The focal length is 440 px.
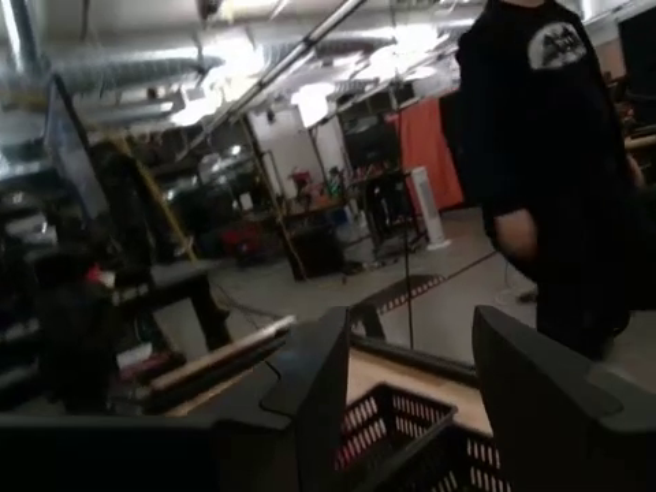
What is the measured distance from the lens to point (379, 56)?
543.9cm

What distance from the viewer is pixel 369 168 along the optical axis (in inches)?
201.86

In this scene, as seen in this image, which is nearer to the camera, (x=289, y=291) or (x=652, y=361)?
(x=652, y=361)

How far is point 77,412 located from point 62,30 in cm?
432.9

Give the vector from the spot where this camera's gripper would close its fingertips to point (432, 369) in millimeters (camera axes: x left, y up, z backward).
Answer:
(-114, -138, -447)

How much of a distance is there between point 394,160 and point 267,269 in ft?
6.616

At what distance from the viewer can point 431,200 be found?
454.3 cm

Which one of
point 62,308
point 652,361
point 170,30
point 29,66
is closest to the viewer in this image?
point 62,308

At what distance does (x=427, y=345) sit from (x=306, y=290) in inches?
75.03

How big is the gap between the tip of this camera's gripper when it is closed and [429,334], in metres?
2.539

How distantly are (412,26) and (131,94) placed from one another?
10.817 ft

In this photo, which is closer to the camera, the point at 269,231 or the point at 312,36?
the point at 312,36

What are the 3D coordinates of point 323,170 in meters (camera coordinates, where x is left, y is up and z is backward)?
(0.043, 0.921, -5.441)

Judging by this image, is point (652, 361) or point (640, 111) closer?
point (652, 361)

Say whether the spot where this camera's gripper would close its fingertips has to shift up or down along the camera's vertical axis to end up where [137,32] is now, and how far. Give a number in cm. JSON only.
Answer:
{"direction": "up", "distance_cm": 201.6}

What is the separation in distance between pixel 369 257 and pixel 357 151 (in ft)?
4.469

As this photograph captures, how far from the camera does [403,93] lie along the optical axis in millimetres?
5317

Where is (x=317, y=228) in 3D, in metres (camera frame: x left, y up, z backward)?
(0.095, 0.181, -4.770)

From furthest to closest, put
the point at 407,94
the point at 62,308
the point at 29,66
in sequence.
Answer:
the point at 407,94
the point at 29,66
the point at 62,308

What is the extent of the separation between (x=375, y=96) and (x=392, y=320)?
336.8 cm

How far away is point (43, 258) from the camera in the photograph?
0.565m

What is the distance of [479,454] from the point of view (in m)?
0.337

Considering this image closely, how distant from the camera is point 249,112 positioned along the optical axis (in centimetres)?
549.1

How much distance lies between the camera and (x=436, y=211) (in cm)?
461.1

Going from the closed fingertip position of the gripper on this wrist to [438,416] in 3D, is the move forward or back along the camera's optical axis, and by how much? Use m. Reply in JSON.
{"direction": "forward", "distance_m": 0.286}

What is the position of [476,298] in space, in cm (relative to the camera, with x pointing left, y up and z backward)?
(-98.8, -35.0, -287.1)

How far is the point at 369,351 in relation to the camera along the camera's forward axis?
2.215 feet
